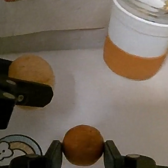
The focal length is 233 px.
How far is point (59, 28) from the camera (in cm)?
27.8
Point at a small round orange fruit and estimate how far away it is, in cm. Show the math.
Position in the image: (83, 149)
Edges: (82, 124), (82, 166)
Apparent size = 166 - 124 = 42 px
Real size ≈ 2.6 cm
Depth = focal length · real size / apparent size = 233 · 2.6 / 42 = 14.4 cm
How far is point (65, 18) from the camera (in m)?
0.269
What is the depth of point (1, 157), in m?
0.197
